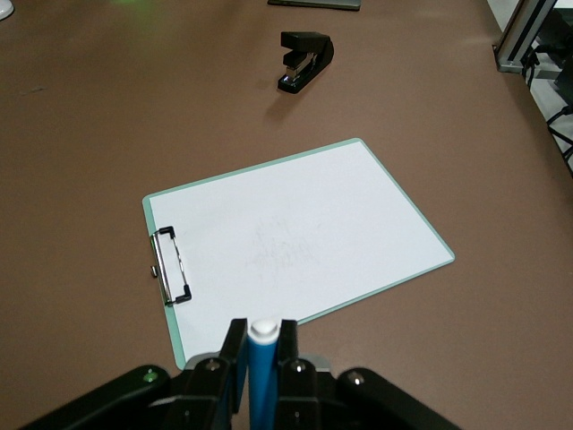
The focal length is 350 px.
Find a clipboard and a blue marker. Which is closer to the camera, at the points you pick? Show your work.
Clipboard: pixel (297, 236), depth ≈ 39.6 cm
Blue marker: pixel (263, 331), depth ≈ 13.8 cm
Depths: 13.8 < 39.6
Closer to the camera: blue marker
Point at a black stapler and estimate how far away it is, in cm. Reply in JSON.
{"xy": [311, 54], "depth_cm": 57.4}
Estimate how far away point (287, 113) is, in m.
0.54
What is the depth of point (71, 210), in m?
0.42
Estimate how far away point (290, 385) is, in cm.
10.7
